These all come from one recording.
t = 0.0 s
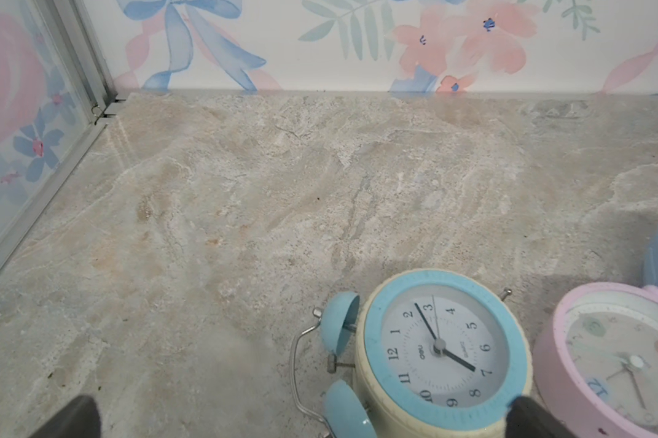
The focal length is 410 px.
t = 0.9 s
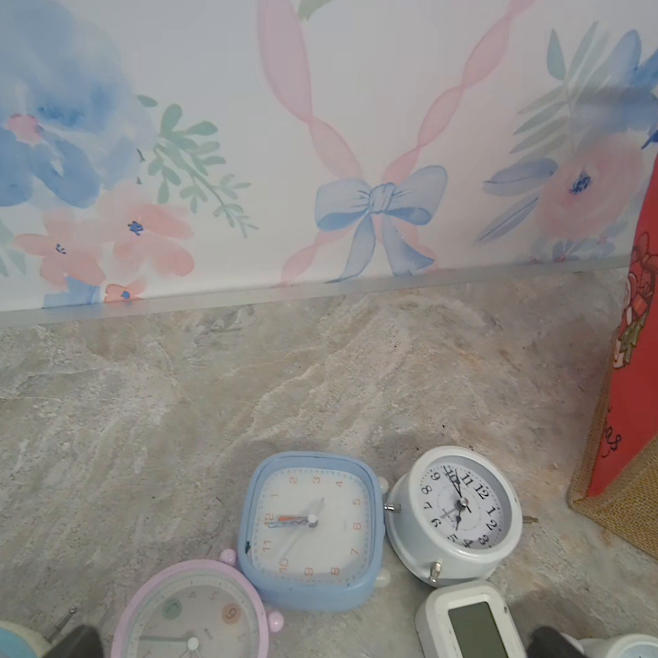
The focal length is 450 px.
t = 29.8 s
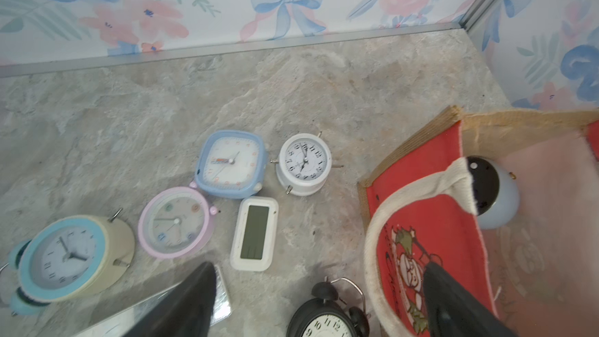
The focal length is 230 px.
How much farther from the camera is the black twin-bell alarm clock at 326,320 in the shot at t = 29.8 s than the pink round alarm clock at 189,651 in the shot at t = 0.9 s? 3.7 cm.
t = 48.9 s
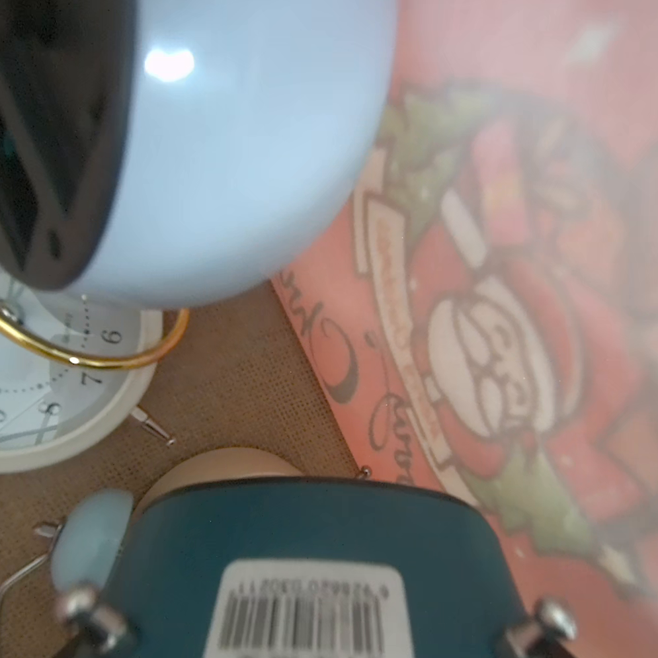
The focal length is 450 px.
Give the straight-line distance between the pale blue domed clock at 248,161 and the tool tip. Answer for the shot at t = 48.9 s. 8.8 cm.
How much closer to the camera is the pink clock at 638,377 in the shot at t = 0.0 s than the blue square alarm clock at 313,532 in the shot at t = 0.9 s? 7.1 cm.
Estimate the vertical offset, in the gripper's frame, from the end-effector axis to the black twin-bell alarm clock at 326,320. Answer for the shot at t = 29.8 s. Down: 22.6 cm.
